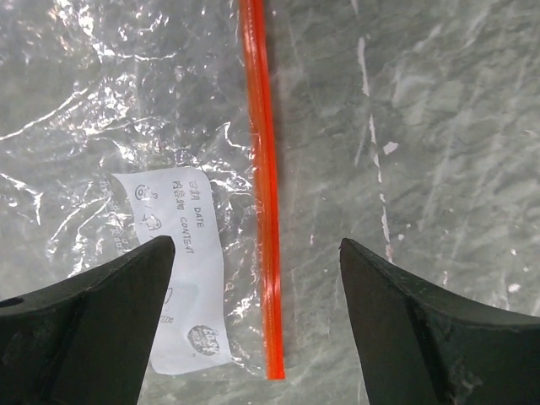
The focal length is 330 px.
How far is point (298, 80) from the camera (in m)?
0.183
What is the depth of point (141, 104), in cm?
18.4
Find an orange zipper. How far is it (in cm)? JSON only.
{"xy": [251, 12], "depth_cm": 17.1}
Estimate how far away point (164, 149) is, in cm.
19.2
